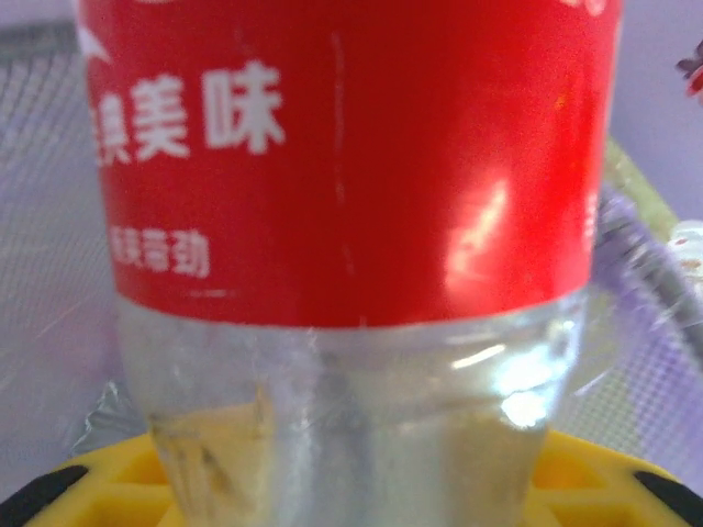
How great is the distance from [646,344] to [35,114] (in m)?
0.184

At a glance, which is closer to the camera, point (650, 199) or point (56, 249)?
point (56, 249)

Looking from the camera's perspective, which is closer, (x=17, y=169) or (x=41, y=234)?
(x=17, y=169)

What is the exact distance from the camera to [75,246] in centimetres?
16.0

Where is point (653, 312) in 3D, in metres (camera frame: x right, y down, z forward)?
(0.095, 0.016, 0.135)

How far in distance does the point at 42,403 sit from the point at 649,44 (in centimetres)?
79.9

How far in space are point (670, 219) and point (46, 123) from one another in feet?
2.332

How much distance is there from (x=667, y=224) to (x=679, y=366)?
56.7 centimetres

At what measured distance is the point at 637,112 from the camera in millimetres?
647

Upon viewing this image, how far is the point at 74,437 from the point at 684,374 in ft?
1.155

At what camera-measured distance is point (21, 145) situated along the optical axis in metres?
0.106

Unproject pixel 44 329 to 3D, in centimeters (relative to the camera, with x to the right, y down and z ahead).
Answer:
(-14.0, 3.0, 19.4)

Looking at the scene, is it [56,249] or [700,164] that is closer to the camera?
[56,249]

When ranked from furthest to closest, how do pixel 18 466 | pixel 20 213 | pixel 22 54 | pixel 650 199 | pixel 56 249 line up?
pixel 650 199, pixel 18 466, pixel 56 249, pixel 20 213, pixel 22 54

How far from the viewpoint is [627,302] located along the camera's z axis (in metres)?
0.139

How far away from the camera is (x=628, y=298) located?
0.138 meters

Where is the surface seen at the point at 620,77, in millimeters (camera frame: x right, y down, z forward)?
(406, -281, 647)

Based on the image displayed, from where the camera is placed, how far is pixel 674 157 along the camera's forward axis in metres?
0.631

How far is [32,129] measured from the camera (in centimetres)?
10.4

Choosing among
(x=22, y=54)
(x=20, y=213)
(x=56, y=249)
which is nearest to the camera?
(x=22, y=54)

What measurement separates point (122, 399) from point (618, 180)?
640 millimetres

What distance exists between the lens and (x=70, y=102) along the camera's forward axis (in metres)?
0.108

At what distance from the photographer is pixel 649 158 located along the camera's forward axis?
0.660 m
